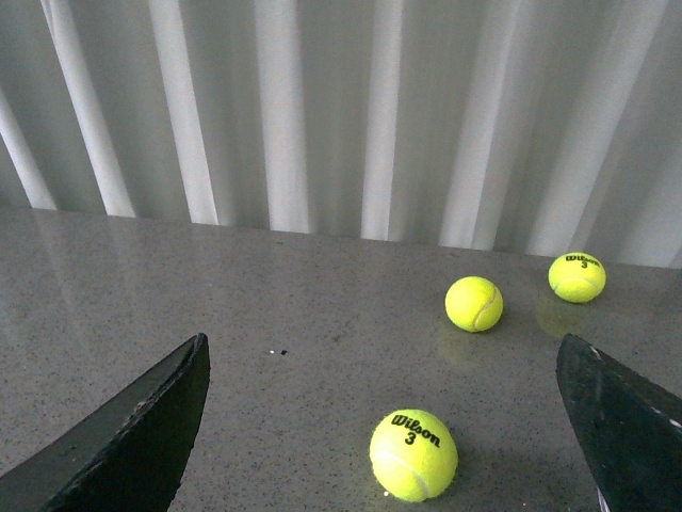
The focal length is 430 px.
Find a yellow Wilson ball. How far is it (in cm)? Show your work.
Location: (415, 456)
Opposite edges: (382, 486), (444, 424)
Apparent size = sqrt((444 - 382)**2 + (486 - 424)**2) = 88 px
True size ~ 6.8 cm
Distance = focal length * true size / apparent size = 430 * 6.8 / 88 = 33.2 cm
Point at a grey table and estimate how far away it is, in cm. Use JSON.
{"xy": [268, 321], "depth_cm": 53.5}
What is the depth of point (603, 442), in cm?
8.4
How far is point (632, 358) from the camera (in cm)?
49.4
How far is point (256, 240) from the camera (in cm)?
71.5
